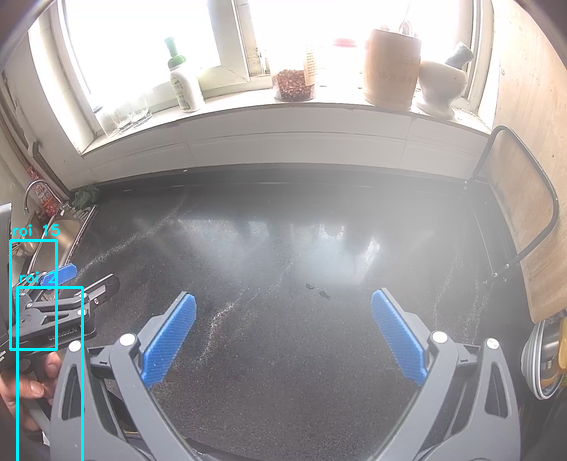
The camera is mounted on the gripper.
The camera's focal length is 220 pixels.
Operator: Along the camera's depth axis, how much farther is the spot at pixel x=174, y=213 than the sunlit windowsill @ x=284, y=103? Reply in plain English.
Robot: About 12.8 cm further away.
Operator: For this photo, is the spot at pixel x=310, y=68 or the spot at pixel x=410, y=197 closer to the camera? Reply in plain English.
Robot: The spot at pixel x=310, y=68, by the look of it.
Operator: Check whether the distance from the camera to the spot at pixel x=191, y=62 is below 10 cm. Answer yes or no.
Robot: no
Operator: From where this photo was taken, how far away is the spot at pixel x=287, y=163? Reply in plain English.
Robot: Somewhere near 43.4 cm.
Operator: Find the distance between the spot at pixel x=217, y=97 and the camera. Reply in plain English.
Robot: Estimated at 39.1 cm.
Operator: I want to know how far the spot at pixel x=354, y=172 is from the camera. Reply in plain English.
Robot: Around 41.1 cm.
